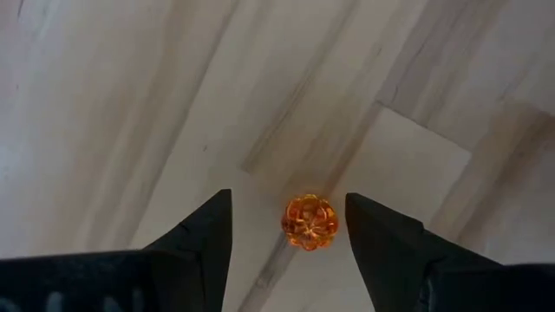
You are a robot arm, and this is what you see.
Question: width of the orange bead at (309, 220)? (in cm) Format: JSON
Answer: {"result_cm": 2.3}

